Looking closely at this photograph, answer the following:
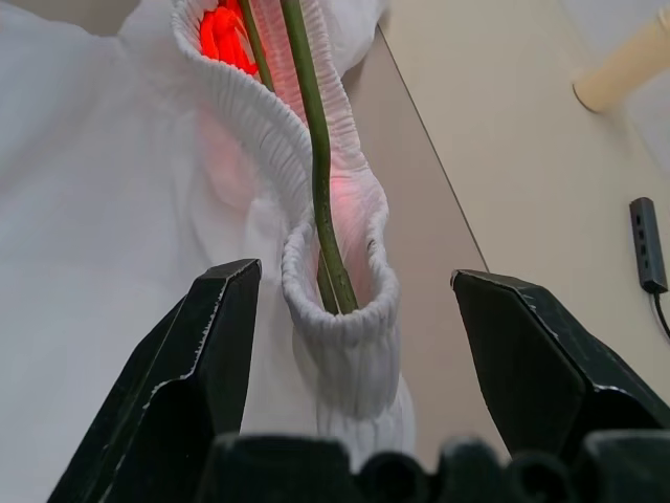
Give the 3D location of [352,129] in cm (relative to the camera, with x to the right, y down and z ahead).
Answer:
(0.8, -4.2, 14.8)

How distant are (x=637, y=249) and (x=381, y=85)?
33.2 cm

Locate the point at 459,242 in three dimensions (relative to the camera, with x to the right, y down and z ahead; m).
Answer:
(0.101, -0.005, 0.328)

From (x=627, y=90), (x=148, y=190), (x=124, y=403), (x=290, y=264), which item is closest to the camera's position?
(x=124, y=403)

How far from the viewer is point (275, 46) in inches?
6.16

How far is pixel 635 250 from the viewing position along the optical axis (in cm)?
45.1

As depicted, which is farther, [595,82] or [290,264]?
[595,82]

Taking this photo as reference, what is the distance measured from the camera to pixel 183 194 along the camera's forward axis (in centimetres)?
23.2

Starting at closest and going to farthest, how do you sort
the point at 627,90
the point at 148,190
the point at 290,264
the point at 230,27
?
the point at 290,264 → the point at 230,27 → the point at 148,190 → the point at 627,90

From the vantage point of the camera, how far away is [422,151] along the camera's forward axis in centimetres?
35.9

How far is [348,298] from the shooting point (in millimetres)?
90

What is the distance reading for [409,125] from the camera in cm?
36.4

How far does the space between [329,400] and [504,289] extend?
0.043 metres

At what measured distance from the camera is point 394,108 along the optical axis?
1.188ft

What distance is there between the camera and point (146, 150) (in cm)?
23.9

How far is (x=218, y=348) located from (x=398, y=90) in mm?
355

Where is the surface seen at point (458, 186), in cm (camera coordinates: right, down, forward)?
(11.0, -5.4, 36.1)

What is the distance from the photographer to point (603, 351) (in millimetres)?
63

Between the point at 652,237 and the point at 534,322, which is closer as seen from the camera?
the point at 534,322

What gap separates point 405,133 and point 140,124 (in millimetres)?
211

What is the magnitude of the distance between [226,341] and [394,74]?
1.191 ft

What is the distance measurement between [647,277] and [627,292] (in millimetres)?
30

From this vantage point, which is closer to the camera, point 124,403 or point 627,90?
point 124,403
